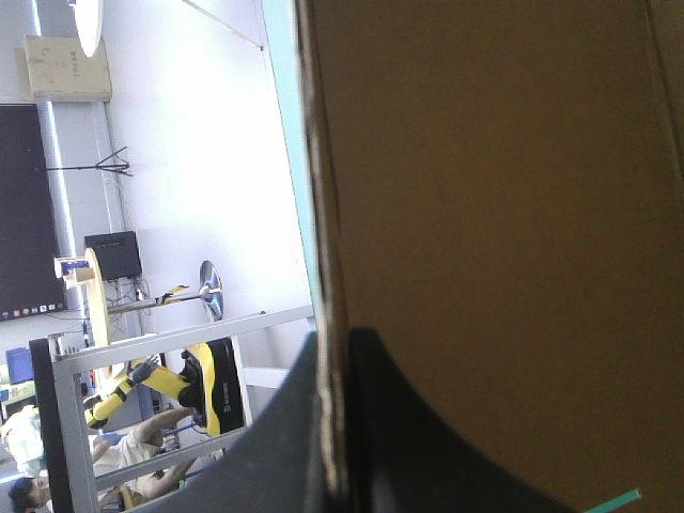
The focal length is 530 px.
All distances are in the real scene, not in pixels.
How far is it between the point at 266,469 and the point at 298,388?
23mm

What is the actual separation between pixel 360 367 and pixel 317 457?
0.092ft

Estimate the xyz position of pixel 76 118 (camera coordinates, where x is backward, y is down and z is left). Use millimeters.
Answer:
(-4722, -994, 2311)

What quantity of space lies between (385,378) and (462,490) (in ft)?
0.106

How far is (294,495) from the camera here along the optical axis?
0.199ft

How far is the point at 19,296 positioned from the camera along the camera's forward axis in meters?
4.292

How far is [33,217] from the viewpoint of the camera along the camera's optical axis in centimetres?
443.6

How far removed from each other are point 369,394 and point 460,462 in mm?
22

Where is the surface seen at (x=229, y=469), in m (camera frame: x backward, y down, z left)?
(-0.068, 0.031, 0.014)

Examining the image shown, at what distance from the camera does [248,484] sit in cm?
6.4

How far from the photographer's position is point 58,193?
4595mm

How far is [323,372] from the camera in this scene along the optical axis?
0.095m

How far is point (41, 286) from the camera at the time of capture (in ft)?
14.431

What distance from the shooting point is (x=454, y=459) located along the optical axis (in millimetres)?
69

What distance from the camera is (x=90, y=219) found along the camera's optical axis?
4.695 meters

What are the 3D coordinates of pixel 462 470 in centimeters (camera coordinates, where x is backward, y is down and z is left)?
(-6.6, 3.0, -1.5)

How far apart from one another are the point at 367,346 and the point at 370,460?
3.6 cm
